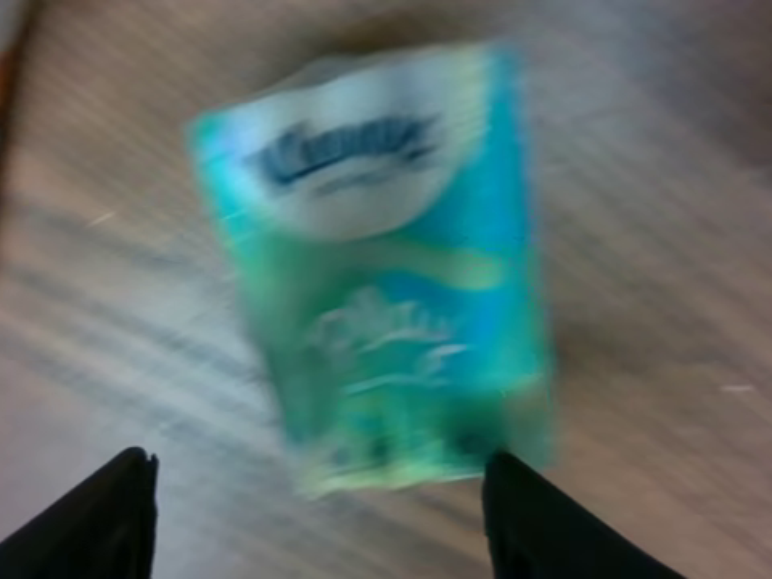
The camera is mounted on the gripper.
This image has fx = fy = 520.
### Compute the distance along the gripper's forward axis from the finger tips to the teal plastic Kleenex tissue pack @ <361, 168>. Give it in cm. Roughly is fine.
1 cm.

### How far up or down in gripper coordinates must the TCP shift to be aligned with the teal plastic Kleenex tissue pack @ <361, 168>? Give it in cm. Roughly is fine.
5 cm up.

